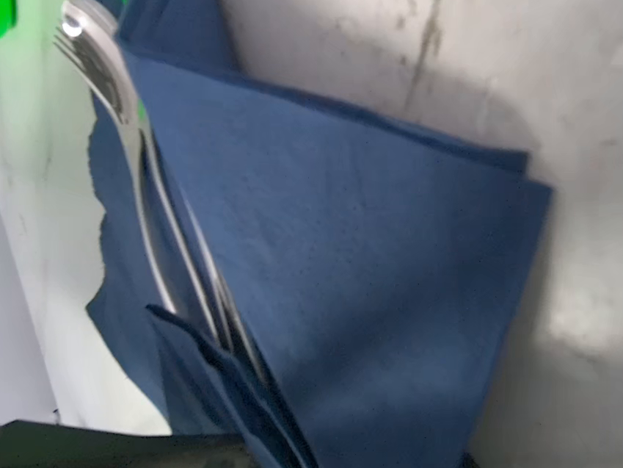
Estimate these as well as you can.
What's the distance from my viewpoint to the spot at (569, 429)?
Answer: 3.2 inches
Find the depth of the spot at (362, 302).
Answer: 3.8 inches
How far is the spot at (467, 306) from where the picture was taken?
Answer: 3.3 inches
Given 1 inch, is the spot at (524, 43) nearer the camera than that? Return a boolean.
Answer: false
